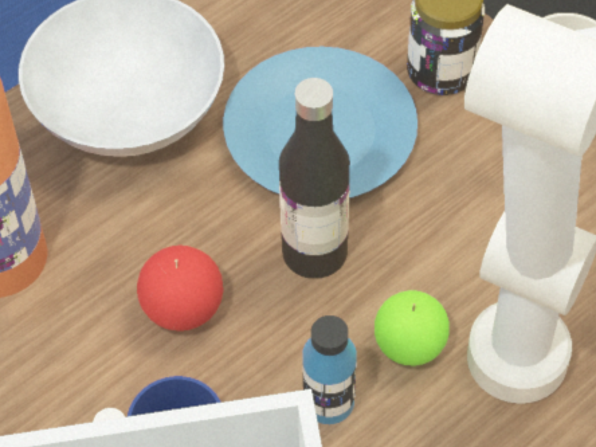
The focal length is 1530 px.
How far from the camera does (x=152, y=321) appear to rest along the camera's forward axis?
1363 millimetres

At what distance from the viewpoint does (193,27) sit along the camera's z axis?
1488mm

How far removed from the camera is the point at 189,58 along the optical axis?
1498 millimetres

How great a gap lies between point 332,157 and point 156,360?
0.803 ft

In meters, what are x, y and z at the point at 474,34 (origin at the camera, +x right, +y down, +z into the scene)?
(0.165, -0.177, 1.432)

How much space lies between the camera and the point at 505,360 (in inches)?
50.95

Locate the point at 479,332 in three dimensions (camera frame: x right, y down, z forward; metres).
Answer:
(0.156, 0.093, 1.312)

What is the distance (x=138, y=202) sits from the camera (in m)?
1.434

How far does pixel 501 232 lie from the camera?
3.849ft

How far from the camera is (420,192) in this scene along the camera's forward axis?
143.6 centimetres

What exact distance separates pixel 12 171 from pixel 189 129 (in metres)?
0.212

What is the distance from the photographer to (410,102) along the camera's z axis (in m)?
1.474

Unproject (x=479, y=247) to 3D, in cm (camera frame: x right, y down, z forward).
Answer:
(16.7, 2.2, 140.1)

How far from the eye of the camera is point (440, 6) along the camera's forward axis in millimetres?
1416
